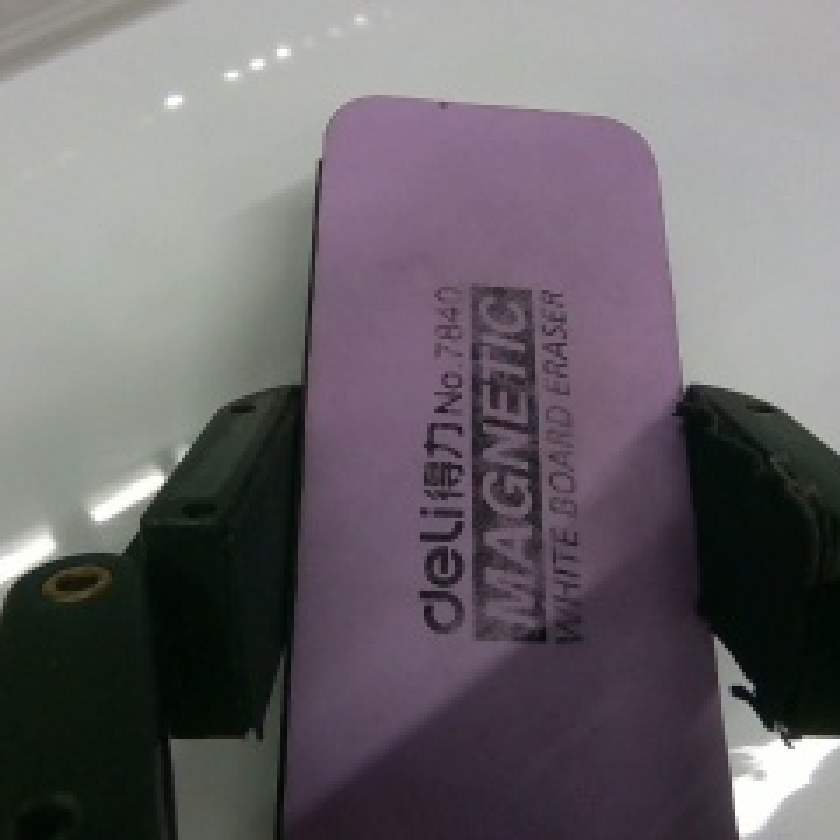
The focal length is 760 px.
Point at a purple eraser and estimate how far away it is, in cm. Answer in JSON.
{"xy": [505, 687], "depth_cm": 7.9}
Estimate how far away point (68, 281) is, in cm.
13.1
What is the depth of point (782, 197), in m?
0.151
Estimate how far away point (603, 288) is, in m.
0.096
